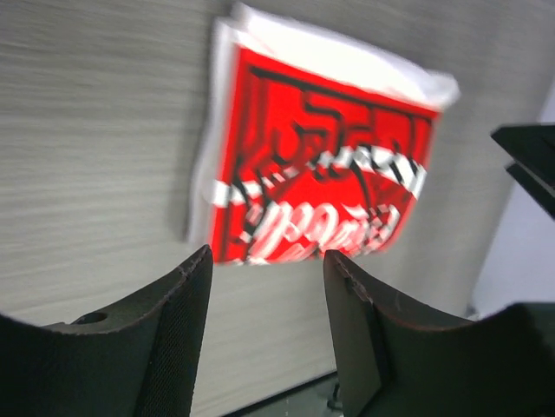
(1) Which one is more distant from the lens: the point at (356, 374) or the point at (415, 352)?
Solution: I think the point at (356, 374).
(2) Between the point at (147, 338) and the point at (220, 401), which is nearer the lens?
Solution: The nearer one is the point at (147, 338).
(3) Is the point at (259, 318) or is the point at (399, 312) the farther one from the camera?
Solution: The point at (259, 318) is the farther one.
(4) Looking at this photo, what's the depth of the point at (376, 394) in millimeters?
Solution: That's 75 millimetres.
(5) how far apart the point at (376, 394) and the point at (259, 318)
(Unit: millimeters)
Solution: Straight line: 354 millimetres.
